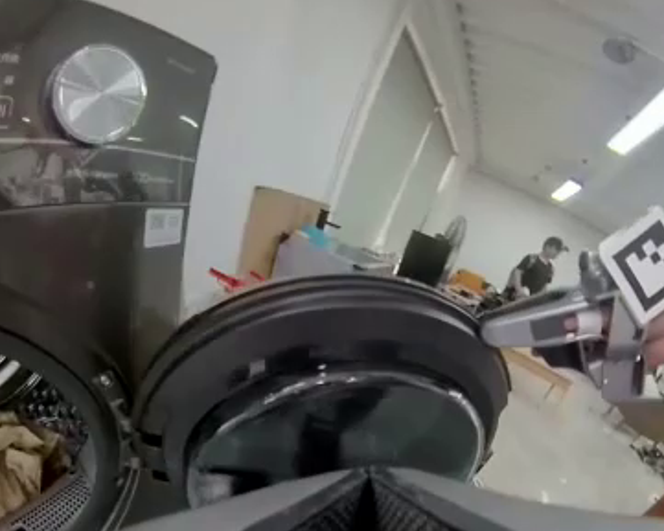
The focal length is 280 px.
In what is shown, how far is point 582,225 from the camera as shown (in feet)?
12.375

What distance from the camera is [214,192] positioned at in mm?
1099

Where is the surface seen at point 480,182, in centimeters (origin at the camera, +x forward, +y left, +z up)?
(483.5, -270.0, 164.9)

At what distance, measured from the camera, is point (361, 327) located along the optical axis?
0.197 m

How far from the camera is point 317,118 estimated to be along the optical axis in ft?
4.664

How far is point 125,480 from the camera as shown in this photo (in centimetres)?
24.7

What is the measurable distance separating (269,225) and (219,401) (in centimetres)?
128.8

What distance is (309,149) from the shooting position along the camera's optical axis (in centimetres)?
147.9

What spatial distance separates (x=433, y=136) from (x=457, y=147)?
3.881 ft

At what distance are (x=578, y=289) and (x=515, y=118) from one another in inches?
154.46

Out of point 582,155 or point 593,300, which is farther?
point 582,155

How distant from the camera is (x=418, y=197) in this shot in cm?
388.5

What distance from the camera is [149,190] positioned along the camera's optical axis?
215 millimetres

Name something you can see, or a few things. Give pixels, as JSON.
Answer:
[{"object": "door glass", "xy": [319, 405]}]

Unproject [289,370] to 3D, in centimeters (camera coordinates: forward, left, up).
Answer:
(18.6, 3.1, -7.3)

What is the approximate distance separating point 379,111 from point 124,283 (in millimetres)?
2323

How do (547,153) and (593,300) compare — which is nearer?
(593,300)

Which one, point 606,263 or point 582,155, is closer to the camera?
point 606,263
